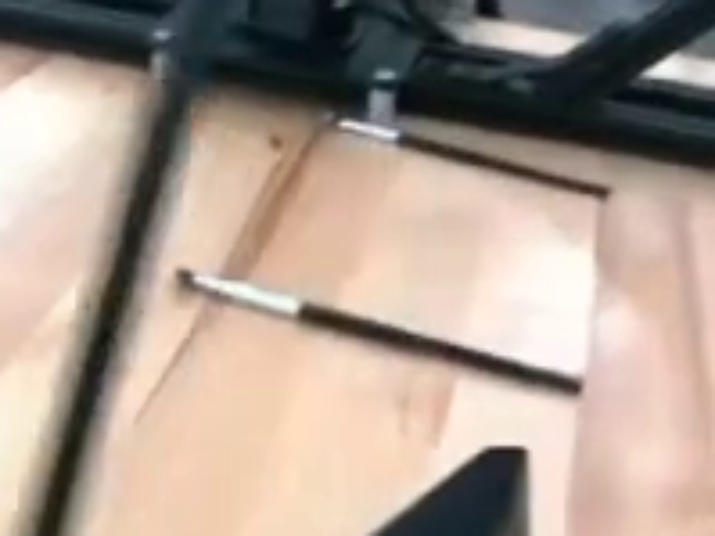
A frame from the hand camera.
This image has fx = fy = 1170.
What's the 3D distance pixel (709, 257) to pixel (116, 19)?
12.8 in.
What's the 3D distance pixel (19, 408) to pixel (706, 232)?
11.9 in.
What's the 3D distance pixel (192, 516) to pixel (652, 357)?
7.1 in.
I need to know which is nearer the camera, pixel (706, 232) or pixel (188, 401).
Pixel (188, 401).
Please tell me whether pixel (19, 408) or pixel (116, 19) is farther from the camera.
Pixel (116, 19).
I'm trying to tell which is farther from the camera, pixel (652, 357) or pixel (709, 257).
Pixel (709, 257).
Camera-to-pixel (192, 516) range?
13.2 in.
